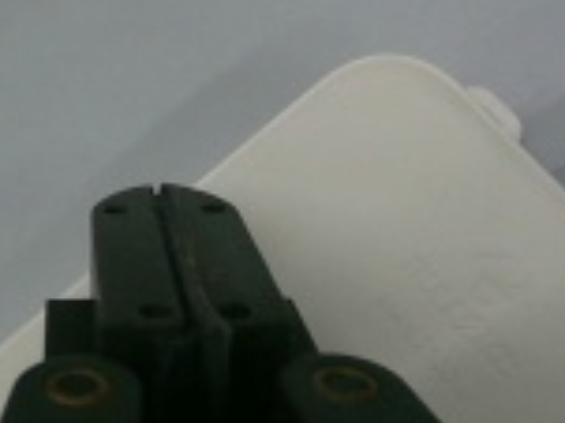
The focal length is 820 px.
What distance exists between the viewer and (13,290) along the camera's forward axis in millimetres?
144

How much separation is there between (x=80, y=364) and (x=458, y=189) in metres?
0.060

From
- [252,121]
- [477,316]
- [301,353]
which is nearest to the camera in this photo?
[301,353]

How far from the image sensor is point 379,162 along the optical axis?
0.114m

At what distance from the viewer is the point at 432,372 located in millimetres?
109

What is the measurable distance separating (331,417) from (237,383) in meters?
0.011

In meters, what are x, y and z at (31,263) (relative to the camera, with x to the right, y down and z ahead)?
(-0.046, 0.010, 0.144)

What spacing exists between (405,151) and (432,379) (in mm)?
30

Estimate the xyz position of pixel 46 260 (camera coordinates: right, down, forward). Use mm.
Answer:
(-43, 9, 144)

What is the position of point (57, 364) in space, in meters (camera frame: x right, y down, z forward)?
(-0.020, 0.014, 0.072)

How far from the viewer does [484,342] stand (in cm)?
11.0

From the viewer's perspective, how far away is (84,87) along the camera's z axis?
149 millimetres

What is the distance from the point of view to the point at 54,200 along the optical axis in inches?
5.75

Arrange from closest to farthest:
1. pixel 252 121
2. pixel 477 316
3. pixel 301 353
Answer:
pixel 301 353
pixel 477 316
pixel 252 121

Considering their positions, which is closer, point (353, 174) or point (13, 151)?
point (353, 174)

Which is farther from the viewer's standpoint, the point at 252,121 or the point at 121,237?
the point at 252,121

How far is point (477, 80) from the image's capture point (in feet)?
0.477

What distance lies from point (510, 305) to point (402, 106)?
0.029 metres

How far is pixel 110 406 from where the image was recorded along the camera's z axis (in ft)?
0.221

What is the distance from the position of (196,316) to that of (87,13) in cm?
9.2

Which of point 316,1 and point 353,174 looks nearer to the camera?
point 353,174

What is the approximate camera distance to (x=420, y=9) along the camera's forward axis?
14.8 cm

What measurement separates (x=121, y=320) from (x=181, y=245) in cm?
1.5
